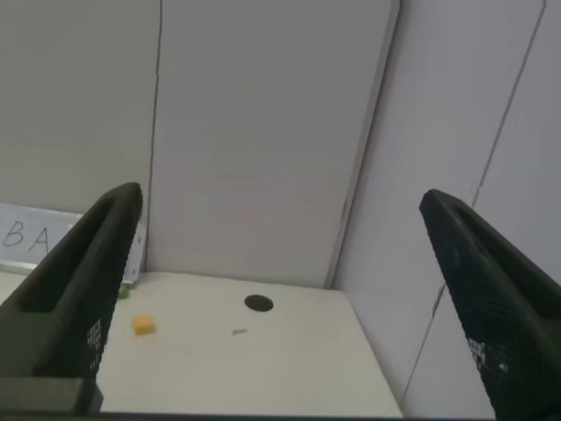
<question>depth of the spot at <224, 273></question>
<answer>I'd say 0.831 m.</answer>
<question>Which is further into the scene, the spot at <159, 20> or the spot at <499, 114>?</question>
<answer>Looks like the spot at <159, 20>.</answer>
<question>Is the spot at <433, 393> in front of the spot at <361, 176>, as seen from the camera? Reply YES or NO.</question>
<answer>YES.</answer>
<question>The spot at <97, 226> or the spot at <355, 243>: which one is nearer the camera?</question>
<answer>The nearer one is the spot at <97, 226>.</answer>
<question>How far is the spot at <159, 20> from the spot at <433, 393>?</question>
<answer>approx 0.733 m</answer>
